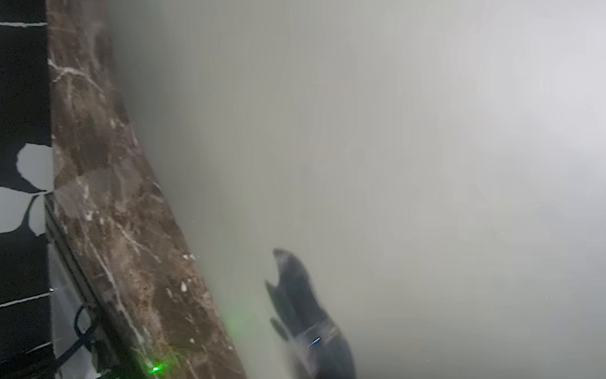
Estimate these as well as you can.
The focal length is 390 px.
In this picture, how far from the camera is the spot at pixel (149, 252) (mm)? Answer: Estimated at 299 millimetres.
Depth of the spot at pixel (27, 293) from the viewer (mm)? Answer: Somewhere near 567 millimetres.
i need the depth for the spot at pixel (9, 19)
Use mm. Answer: It's about 412 millimetres away.
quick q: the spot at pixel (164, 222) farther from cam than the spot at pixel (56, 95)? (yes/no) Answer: no
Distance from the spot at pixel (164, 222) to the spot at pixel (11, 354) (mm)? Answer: The distance is about 547 millimetres.
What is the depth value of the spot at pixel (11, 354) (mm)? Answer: Looks like 592 millimetres.
